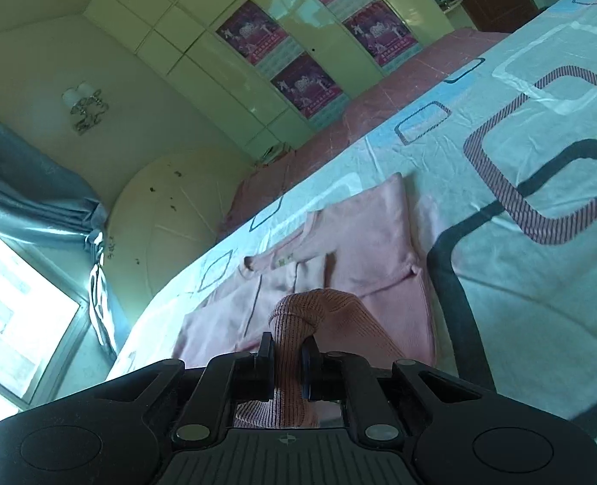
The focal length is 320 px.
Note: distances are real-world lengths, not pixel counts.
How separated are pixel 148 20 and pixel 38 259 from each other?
2.122 meters

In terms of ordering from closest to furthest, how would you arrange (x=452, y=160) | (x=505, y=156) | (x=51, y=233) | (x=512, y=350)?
(x=512, y=350) → (x=505, y=156) → (x=452, y=160) → (x=51, y=233)

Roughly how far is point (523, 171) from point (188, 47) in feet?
8.674

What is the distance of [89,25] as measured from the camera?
1.762 m

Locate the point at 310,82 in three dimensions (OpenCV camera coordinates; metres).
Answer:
(0.104, -1.271, 2.327)

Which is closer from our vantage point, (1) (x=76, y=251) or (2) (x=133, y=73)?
(1) (x=76, y=251)

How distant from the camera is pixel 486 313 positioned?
0.232 m

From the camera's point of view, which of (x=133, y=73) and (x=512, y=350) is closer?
(x=512, y=350)

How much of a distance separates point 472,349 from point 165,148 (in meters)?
2.131

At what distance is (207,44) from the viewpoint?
7.044ft

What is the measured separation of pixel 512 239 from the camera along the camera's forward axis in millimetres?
259

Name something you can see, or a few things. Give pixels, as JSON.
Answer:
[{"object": "bright window", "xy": [0, 301]}]

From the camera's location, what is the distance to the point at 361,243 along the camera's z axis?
41.8cm

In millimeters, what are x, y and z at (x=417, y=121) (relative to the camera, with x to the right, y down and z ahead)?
(226, -231, 550)

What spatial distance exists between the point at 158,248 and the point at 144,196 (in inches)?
12.19

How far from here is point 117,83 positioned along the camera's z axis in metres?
1.841

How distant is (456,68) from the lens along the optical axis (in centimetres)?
111.4

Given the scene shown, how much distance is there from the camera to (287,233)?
0.630m
